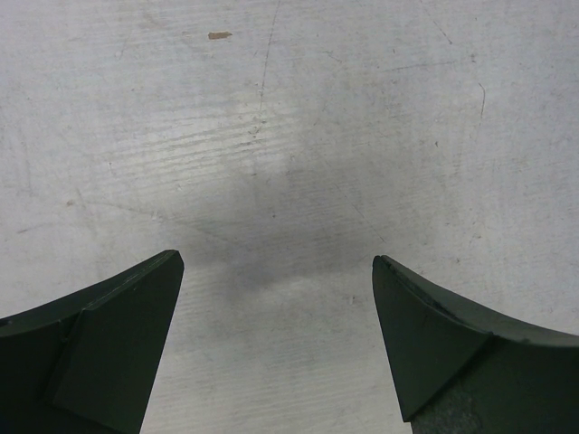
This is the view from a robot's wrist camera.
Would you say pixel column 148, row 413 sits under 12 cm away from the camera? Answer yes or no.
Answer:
No.
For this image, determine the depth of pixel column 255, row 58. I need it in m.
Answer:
Close to 0.195 m.
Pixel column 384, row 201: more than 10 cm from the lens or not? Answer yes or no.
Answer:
Yes.
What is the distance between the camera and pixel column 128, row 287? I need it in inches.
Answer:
4.0 in from the camera.
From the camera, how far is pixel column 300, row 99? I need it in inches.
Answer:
7.9 in, roughly.
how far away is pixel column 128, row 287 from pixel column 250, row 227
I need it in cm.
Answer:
About 11.0 cm.
